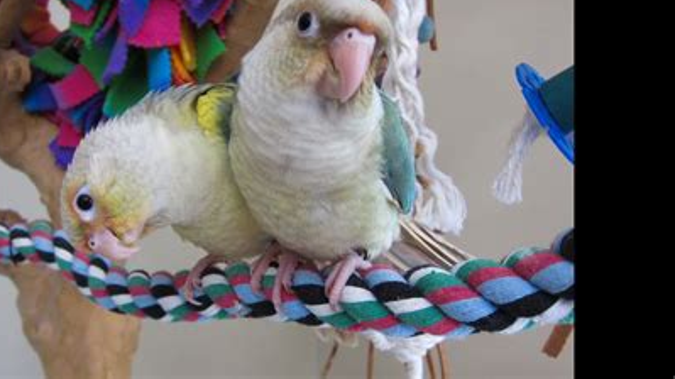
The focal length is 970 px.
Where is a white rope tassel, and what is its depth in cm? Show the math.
Position in the image: (516, 161)
Opposite edges: (503, 202), (530, 114)
Apparent size = sqrt((530 - 503)^2 + (202 - 114)^2) = 92 px
Real size: about 5.0 cm
Distance from the camera = focal length * real size / apparent size = 970 * 5.0 / 92 = 52.7 cm
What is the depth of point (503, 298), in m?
0.436
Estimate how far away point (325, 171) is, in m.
0.480
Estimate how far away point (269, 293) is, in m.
0.530
